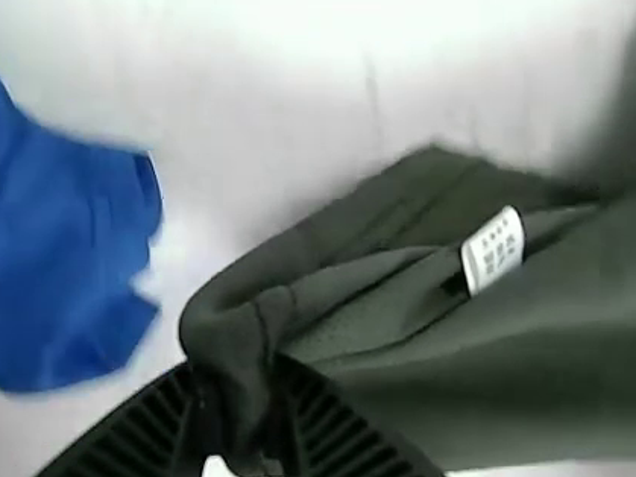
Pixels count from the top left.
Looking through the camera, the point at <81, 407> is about twenty-five centimetres away.
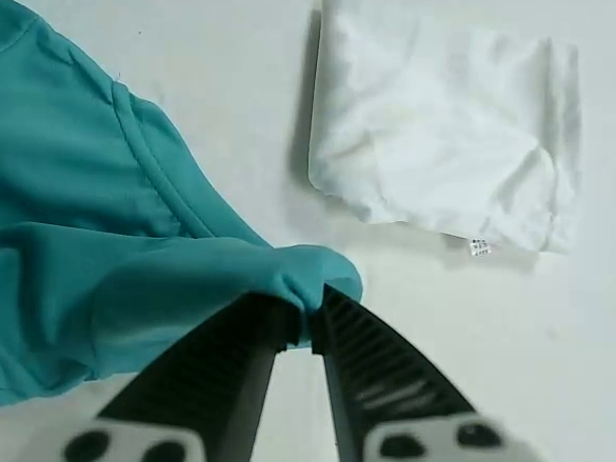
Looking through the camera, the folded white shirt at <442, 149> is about twenty-five centimetres away.
